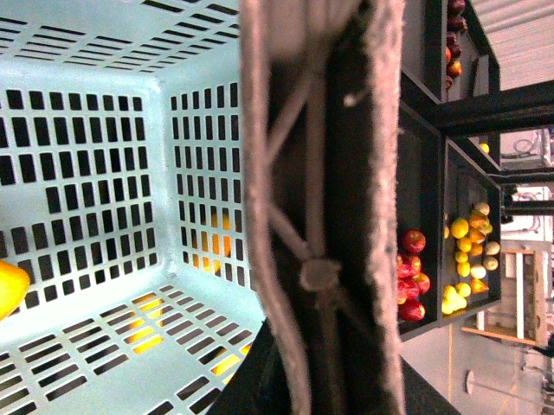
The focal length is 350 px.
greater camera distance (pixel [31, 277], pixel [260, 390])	pixel [31, 277]
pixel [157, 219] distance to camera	0.16 meters
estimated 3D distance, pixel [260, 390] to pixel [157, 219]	0.12 meters
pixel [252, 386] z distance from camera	0.06 meters
